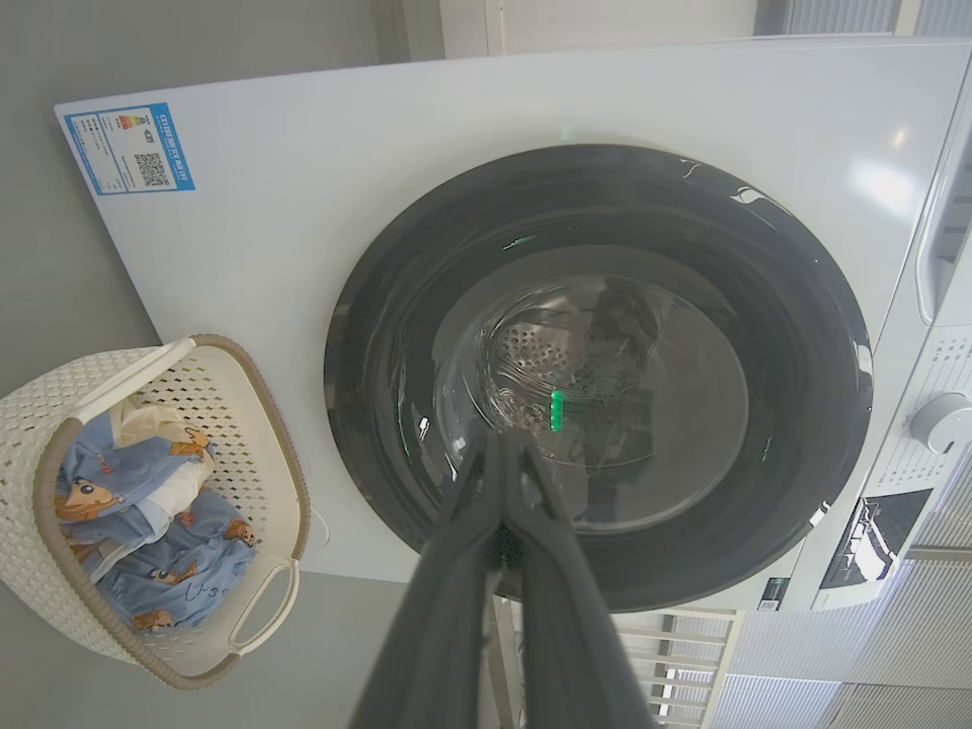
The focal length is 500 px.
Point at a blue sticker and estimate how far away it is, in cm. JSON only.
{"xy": [127, 138], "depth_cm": 38.4}
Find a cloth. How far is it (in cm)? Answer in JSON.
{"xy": [167, 585], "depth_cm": 42.4}
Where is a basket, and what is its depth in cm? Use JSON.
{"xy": [194, 373], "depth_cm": 46.9}
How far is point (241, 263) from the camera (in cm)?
42.9
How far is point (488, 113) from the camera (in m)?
0.340
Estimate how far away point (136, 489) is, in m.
0.396
